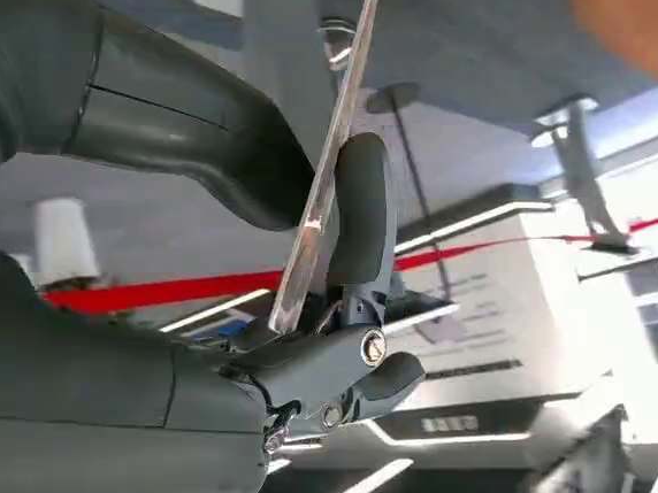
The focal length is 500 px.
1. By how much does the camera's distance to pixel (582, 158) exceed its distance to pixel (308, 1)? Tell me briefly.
Just about 191 cm.
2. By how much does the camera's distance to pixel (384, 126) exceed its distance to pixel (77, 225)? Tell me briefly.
Just about 39 cm.
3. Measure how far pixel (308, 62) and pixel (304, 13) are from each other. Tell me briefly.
My estimate is 15 cm.
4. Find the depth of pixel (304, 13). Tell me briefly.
Pixel (304, 13) sits about 131 cm away.
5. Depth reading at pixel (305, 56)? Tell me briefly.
It's 128 cm away.
